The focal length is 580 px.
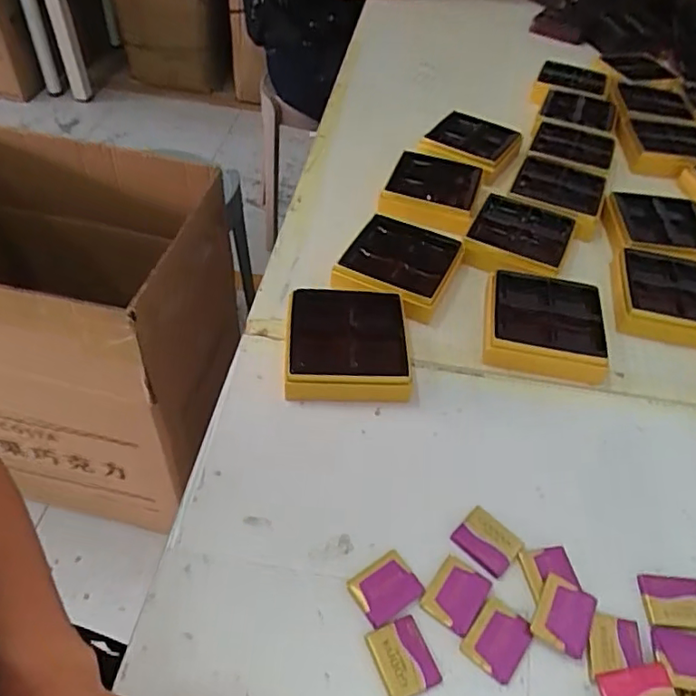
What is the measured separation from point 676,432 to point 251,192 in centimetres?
190.1

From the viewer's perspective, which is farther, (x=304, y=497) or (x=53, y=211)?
(x=53, y=211)

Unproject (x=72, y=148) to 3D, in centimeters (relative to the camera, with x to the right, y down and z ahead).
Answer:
(-46.9, -34.1, 99.3)

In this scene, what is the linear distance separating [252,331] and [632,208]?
429 millimetres

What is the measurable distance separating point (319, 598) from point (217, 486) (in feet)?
0.347

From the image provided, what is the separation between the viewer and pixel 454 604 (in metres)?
0.357

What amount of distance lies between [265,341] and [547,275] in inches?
10.64

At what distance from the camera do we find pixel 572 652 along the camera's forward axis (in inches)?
13.49

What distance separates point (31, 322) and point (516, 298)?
59.5cm

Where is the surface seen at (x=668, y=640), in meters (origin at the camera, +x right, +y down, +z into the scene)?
(0.193, 0.176, 0.351)

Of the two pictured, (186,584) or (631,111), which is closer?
(186,584)

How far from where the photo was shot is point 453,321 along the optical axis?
1.708 feet

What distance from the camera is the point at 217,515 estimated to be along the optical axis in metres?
0.392

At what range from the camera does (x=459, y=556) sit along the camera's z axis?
1.239ft

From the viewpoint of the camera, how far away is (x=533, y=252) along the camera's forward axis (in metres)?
0.567

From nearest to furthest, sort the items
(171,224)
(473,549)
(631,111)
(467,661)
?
(467,661) → (473,549) → (631,111) → (171,224)

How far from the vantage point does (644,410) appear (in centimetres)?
47.4

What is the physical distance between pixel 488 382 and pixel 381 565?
7.23 inches

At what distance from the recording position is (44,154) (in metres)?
1.015

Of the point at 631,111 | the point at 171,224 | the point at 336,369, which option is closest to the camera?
the point at 336,369

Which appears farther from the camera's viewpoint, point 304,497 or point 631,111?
point 631,111

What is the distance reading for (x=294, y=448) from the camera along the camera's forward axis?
16.82 inches

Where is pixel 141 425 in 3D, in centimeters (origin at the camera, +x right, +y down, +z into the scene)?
(-30.8, 11.6, 87.0)
